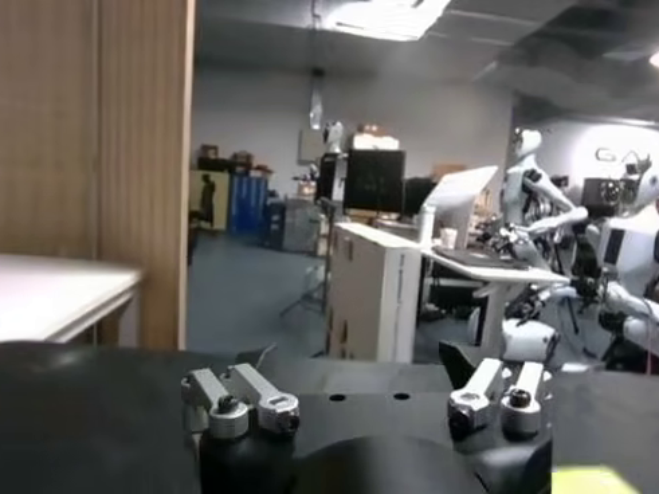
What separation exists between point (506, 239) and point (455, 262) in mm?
1334

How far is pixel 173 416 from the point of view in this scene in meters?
0.455

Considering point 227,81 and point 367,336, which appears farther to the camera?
point 227,81

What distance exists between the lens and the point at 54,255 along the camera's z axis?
4.450 feet

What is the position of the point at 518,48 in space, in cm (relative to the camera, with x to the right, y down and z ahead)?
(276.9, -289.0, 633.4)

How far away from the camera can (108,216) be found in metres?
1.342

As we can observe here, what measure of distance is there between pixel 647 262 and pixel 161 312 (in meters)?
1.923

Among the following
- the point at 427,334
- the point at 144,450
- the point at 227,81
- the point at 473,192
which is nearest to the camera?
the point at 144,450

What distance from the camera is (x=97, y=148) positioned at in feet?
4.416

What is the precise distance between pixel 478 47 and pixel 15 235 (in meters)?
6.819

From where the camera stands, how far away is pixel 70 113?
4.317ft

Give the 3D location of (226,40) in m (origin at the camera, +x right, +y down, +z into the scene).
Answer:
(-1.650, -3.291, 7.088)

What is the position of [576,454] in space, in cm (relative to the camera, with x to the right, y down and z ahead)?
(25.5, 21.4, 44.2)

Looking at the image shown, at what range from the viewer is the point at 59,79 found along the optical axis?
129.5cm

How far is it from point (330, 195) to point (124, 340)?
2.345m

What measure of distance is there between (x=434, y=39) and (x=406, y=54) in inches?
25.55

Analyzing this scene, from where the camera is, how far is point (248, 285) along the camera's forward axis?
438.6 centimetres

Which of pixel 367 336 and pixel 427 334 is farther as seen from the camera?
pixel 427 334

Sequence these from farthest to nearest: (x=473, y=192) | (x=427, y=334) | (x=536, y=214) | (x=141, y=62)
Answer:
(x=427, y=334) > (x=536, y=214) > (x=473, y=192) > (x=141, y=62)

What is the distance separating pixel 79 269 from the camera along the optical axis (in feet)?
3.557

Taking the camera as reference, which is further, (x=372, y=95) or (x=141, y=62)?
(x=372, y=95)

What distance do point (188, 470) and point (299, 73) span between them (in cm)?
801.9

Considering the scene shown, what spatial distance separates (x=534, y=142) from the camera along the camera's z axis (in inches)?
114.53
